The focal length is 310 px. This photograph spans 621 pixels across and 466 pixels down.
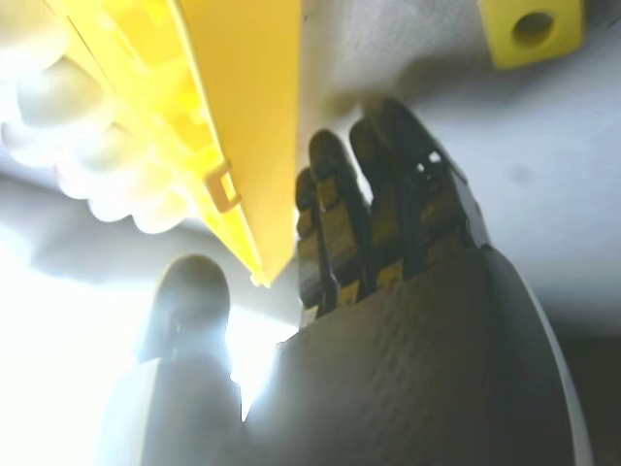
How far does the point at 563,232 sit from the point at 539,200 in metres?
0.04

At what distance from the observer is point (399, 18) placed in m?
0.11

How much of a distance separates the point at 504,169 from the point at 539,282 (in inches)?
7.20

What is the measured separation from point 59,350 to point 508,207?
0.52 metres

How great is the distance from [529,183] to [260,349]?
13.86 inches

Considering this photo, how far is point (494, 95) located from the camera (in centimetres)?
12.9

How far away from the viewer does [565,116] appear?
12.8 centimetres

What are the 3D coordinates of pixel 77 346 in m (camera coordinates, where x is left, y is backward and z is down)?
(0.322, -0.396, 0.133)

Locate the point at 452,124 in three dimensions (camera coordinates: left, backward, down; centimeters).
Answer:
(-5.8, -14.8, -5.5)

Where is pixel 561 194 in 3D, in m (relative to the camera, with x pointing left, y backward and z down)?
(-0.127, -0.171, -0.026)

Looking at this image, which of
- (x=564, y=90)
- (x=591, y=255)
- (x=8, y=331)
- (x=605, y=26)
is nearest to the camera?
(x=605, y=26)

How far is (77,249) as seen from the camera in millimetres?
412

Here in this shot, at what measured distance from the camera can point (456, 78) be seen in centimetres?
12.6

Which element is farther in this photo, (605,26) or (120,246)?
(120,246)

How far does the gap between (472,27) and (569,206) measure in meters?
0.12

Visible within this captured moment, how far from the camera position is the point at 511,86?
12.3 cm

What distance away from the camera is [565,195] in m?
0.17

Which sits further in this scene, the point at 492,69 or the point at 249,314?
the point at 249,314

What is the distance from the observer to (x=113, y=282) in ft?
1.35

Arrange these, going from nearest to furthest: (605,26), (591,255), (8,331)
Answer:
(605,26) < (591,255) < (8,331)

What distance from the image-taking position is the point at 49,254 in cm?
40.6

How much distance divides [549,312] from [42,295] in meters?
0.62

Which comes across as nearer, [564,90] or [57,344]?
[564,90]
